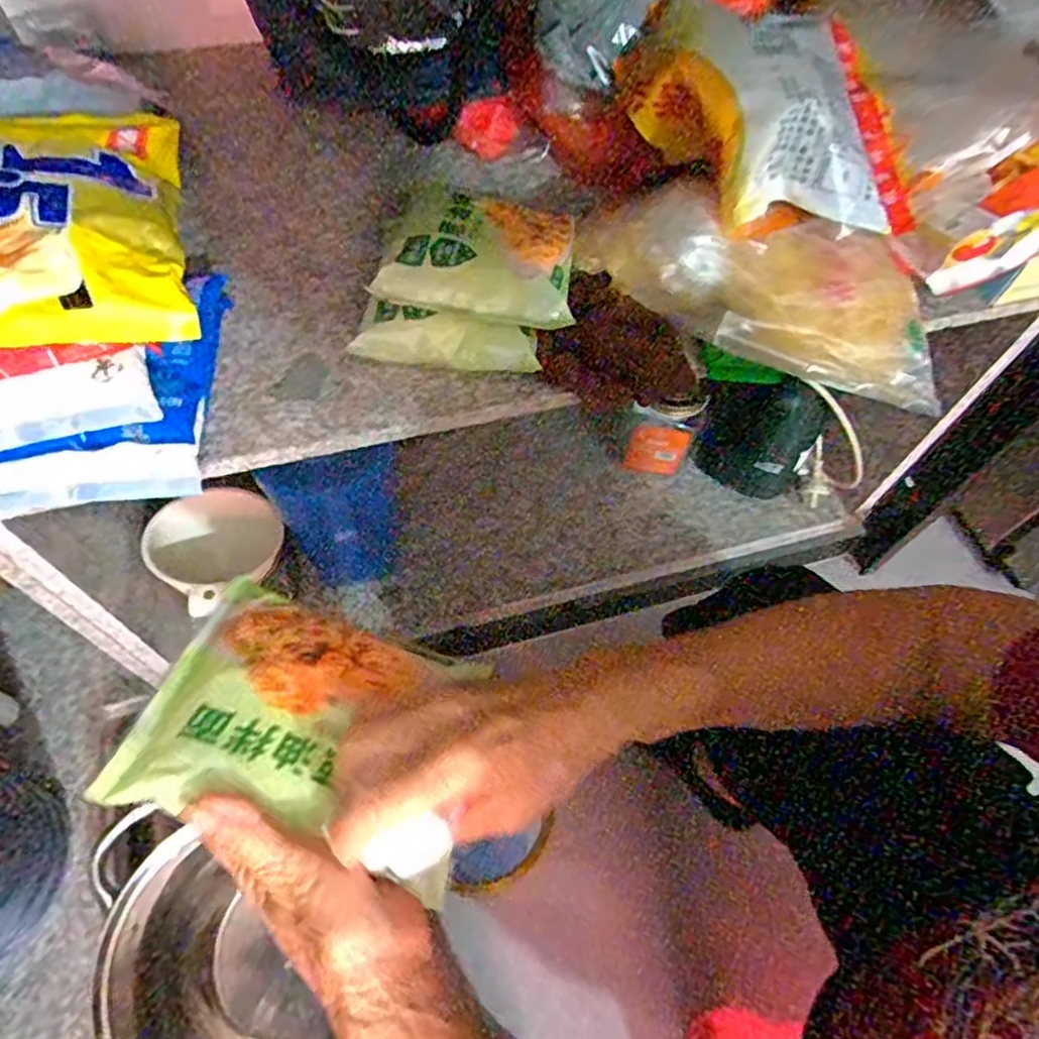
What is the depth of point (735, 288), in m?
0.435
